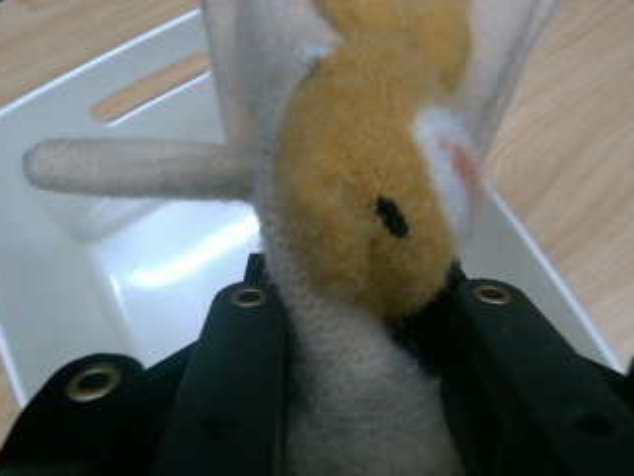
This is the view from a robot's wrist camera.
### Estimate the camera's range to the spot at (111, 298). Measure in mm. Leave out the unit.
259

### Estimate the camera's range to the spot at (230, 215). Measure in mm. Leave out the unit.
274

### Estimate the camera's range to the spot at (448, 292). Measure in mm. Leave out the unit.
84

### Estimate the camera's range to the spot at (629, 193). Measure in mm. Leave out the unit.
283

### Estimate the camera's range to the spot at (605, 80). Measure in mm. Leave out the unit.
309

